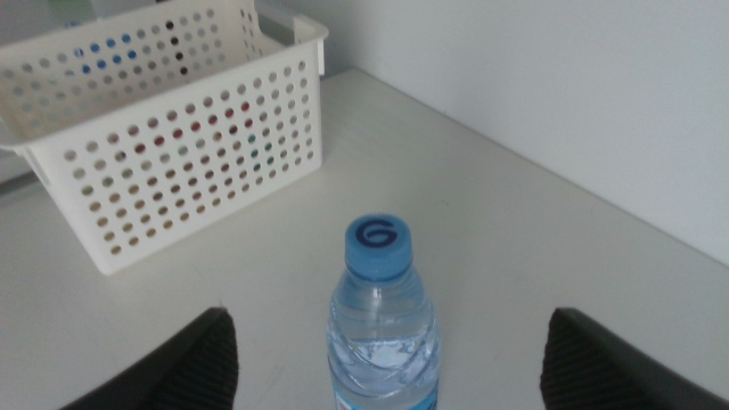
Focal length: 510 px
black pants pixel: Black pants not found.
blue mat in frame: No.
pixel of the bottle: (382, 313)
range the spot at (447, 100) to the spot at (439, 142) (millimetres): 60
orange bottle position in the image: Orange bottle not visible.
